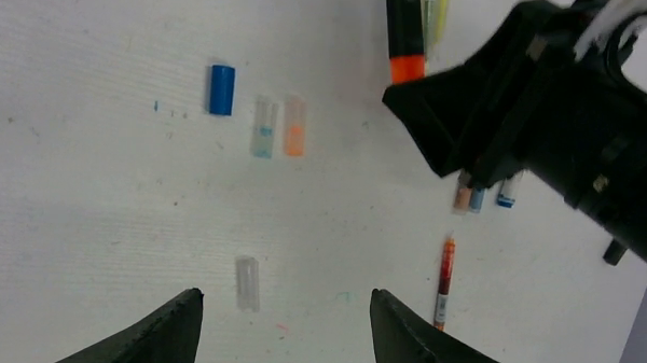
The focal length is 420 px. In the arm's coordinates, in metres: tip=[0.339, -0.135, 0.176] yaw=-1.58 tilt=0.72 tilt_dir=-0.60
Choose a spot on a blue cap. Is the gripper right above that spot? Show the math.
Blue cap: pixel (223, 74)
Spot straight below the gripper: (193, 205)
Error right in the picture ≈ 0.021 m
Error up in the picture ≈ 0.085 m
Picture right, in the arm's axes = (cos(yaw), sin(yaw)) = (cos(-1.58), sin(-1.58)) = (-0.009, -1.000)
Picture up, in the arm's axes = (-sin(yaw), cos(yaw)) = (1.000, -0.009)
Move = error right × picture right + error up × picture up = 0.021 × (-0.009, -1.000) + 0.085 × (1.000, -0.009) = (0.085, -0.022) m
Goal = tip + move = (0.339, -0.135) + (0.085, -0.022) = (0.424, -0.157) m
Length of the move = √(0.085² + (-0.022)²) = 0.088 m
Lined up (within 0.02 m)? 0.088 ≥ 0.02, so no
